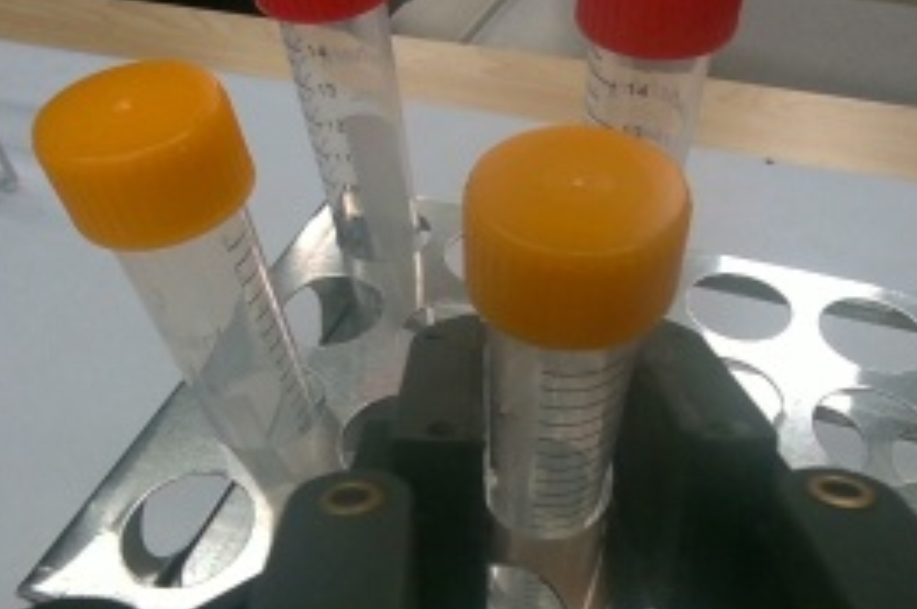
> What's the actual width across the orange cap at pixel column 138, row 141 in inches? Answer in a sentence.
I'd say 0.8 inches.
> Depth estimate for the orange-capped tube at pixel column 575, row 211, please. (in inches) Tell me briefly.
2.3 inches, roughly.
